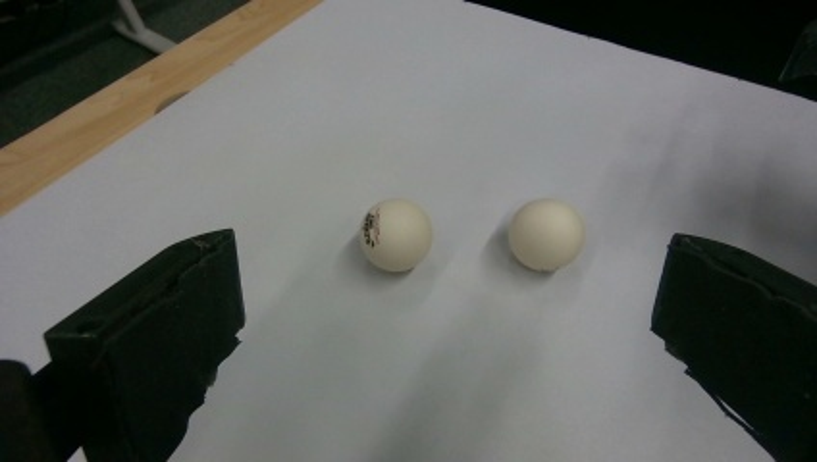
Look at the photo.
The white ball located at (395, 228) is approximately 3.7 cm in width.
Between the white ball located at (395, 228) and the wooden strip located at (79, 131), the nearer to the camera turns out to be the white ball.
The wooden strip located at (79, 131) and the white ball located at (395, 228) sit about 30.3 cm from each other.
